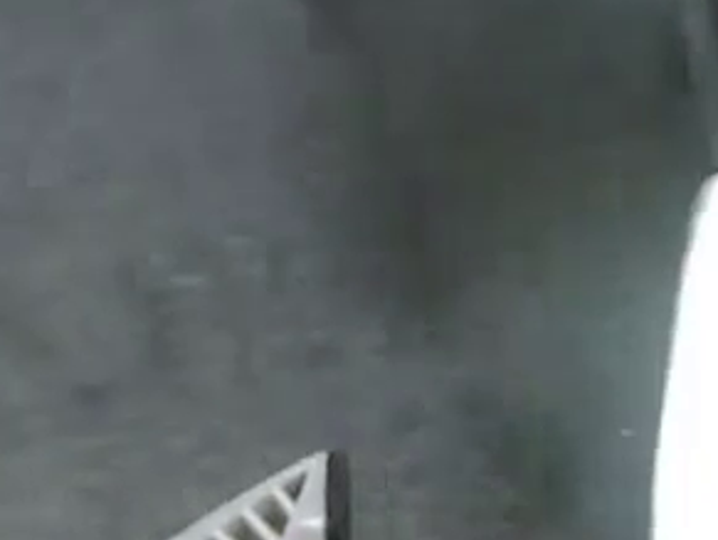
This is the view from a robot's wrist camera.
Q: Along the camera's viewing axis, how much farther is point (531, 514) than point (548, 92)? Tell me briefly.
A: That's about 2 cm.
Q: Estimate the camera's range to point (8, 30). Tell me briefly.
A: Roughly 13 cm.
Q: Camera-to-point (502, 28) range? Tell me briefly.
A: Somewhere near 12 cm.
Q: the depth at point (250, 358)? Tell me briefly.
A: About 14 cm from the camera.
